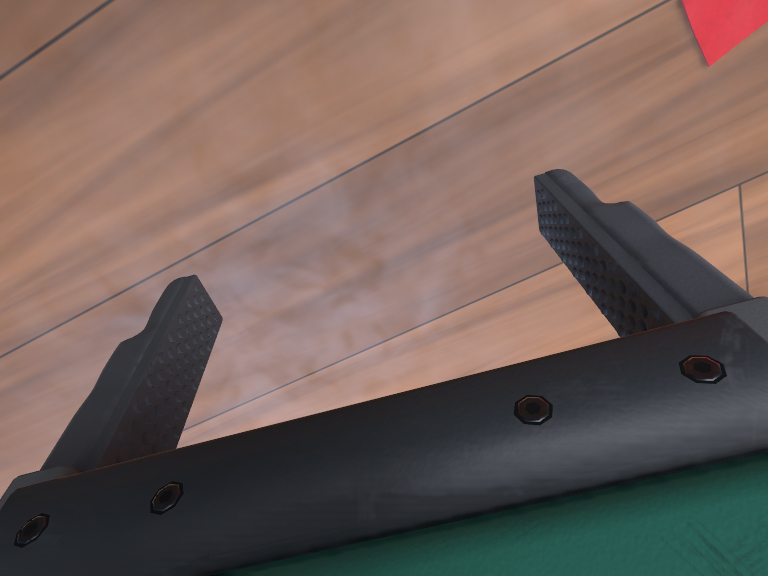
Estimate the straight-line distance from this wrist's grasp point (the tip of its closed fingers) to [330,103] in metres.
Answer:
0.104

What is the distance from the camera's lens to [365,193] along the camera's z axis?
24.6 centimetres

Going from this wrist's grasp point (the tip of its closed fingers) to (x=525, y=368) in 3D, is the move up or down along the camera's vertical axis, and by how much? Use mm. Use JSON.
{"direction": "down", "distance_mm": 23}

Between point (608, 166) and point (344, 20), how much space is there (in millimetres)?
153

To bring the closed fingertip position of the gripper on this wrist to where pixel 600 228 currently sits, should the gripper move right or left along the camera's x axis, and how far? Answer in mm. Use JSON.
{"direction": "right", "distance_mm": 56}

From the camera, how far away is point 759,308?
7.5 cm

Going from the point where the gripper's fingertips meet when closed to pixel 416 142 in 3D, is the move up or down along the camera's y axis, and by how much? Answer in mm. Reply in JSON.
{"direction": "up", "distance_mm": 61}

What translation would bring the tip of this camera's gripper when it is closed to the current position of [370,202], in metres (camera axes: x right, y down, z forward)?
(-0.002, -0.034, 0.097)

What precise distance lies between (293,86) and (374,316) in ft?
0.456

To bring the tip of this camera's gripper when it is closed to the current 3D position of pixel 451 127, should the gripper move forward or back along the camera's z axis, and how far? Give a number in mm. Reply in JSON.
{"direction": "forward", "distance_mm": 78}

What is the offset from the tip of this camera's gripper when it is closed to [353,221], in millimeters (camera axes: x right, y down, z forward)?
(-11, -25, 102)

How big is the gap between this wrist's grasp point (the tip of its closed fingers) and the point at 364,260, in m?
0.116

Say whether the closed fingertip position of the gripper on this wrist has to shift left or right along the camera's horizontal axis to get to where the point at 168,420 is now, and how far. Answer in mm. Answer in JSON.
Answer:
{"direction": "left", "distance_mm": 49}

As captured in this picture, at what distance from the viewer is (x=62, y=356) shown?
11.47 inches

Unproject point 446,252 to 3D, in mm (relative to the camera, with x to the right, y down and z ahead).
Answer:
(36, -21, 269)

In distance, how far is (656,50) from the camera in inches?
8.55

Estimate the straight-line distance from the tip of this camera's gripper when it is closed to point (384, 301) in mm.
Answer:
134

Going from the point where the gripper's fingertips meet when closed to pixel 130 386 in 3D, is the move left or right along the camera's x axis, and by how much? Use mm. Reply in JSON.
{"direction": "left", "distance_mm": 55}

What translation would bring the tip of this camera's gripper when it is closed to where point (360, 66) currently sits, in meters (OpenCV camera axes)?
(-0.005, -0.089, 0.060)
